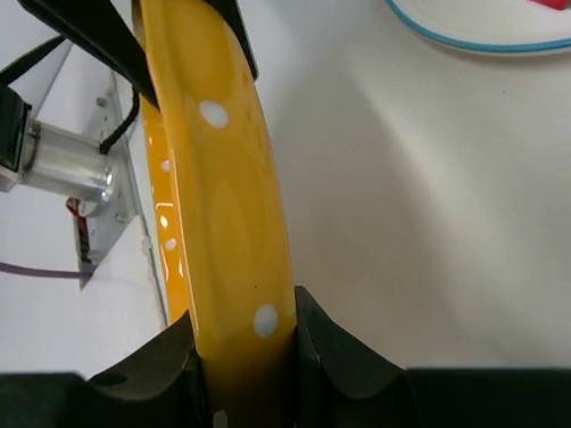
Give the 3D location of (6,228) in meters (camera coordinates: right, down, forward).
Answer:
(-0.496, 0.025, 0.764)

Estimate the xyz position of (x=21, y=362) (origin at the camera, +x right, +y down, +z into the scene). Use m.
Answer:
(-0.347, 0.195, 0.558)

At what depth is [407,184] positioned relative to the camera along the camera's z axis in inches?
8.76

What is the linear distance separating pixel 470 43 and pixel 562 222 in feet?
0.276

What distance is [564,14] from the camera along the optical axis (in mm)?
181

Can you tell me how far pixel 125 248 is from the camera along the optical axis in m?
0.410

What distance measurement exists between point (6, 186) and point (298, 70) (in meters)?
0.293

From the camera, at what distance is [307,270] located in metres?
0.255

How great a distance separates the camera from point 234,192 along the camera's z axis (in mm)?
97

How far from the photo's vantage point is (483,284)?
186 millimetres

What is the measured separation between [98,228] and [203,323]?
0.410 m

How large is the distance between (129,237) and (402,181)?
0.277 metres

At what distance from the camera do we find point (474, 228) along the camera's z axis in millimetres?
194

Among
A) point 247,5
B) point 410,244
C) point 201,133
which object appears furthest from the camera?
point 247,5

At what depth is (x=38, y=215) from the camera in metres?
0.640

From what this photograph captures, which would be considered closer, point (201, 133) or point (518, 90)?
point (201, 133)

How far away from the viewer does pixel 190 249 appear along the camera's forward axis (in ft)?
0.294

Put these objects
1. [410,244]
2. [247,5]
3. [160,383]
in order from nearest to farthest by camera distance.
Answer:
[160,383]
[410,244]
[247,5]

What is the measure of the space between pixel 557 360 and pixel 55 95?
75.4cm

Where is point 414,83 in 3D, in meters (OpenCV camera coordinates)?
(0.066, -0.066, 0.234)

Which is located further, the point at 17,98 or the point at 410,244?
the point at 17,98

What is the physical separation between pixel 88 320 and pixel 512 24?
1.383ft

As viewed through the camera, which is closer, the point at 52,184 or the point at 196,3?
the point at 196,3
